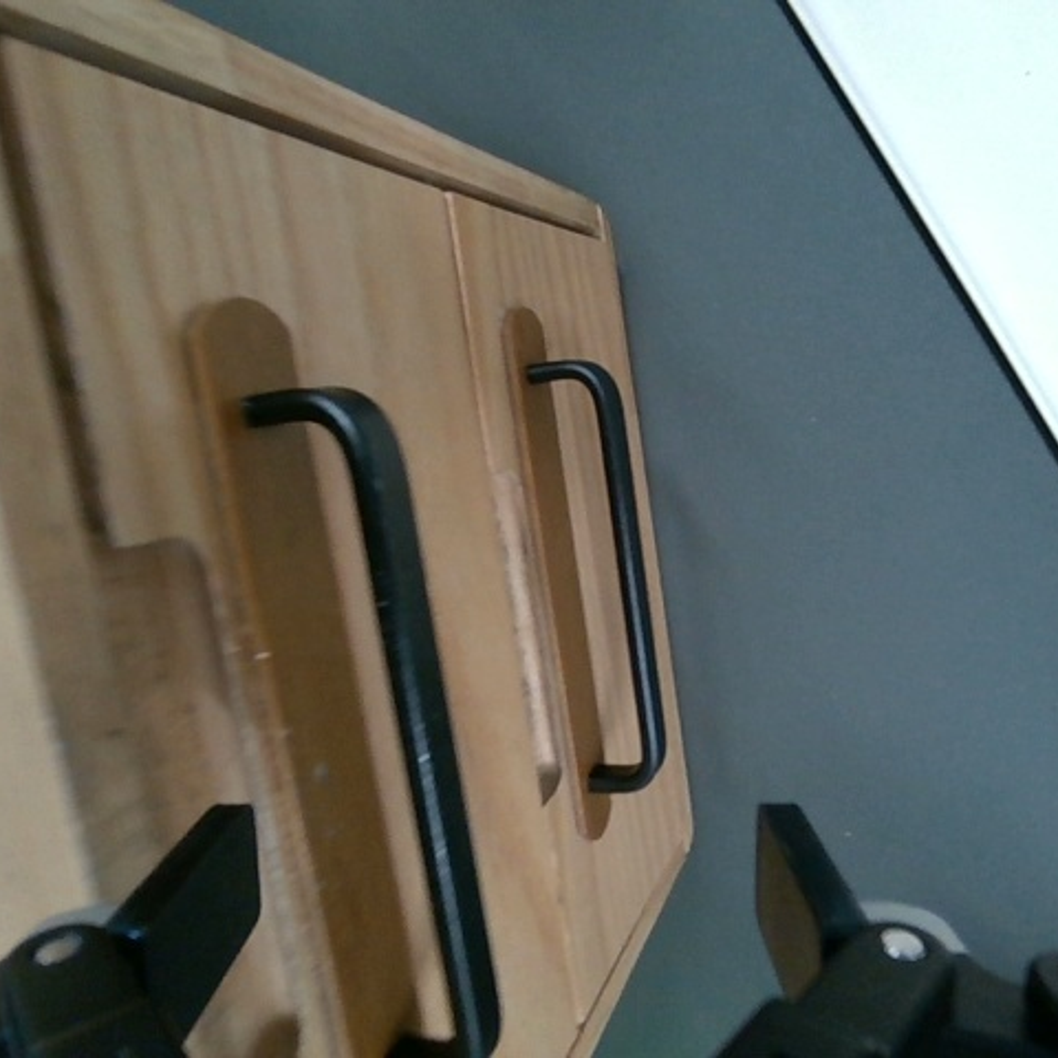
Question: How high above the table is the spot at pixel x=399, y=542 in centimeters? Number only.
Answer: 26.7

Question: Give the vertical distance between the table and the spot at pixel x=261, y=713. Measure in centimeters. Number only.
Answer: 28.7

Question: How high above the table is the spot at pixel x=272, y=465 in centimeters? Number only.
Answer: 26.7

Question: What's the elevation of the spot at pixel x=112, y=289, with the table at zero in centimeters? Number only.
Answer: 29.6

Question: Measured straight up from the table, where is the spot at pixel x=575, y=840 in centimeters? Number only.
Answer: 14.8

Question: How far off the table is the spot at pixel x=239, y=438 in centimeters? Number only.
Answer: 27.5

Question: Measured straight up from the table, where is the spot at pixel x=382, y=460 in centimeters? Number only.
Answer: 26.6

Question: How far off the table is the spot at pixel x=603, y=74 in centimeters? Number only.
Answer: 0.0

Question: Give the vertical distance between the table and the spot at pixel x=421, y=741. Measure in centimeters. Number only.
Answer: 27.2

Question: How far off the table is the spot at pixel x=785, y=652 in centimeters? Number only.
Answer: 0.0

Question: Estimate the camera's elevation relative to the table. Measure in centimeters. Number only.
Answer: 41.8

